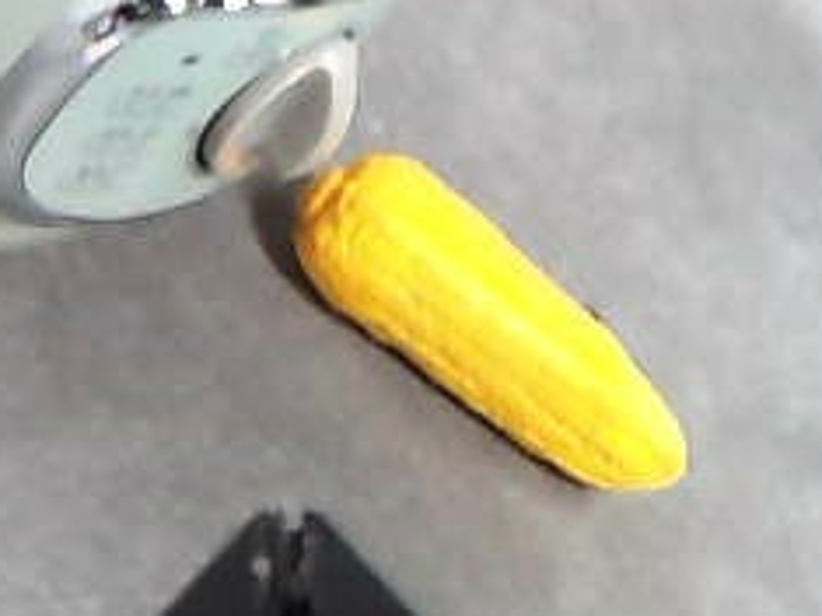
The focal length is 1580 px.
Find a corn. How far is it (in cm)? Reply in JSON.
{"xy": [393, 246], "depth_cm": 41.5}
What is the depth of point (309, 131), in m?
0.332
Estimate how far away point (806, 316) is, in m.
0.591
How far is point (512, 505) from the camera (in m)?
0.437
